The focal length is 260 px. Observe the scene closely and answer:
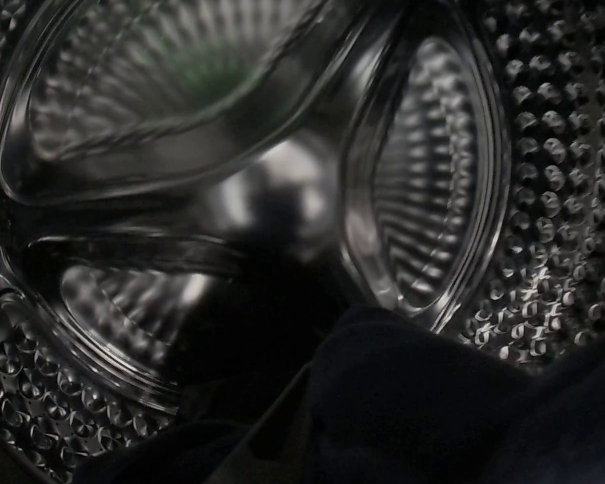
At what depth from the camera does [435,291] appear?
10.63 inches

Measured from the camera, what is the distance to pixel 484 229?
243mm

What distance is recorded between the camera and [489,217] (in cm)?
23.8

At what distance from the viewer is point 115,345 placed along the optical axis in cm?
20.5

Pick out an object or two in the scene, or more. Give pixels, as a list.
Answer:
- perforated drum [285,97]

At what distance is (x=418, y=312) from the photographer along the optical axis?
0.875 ft
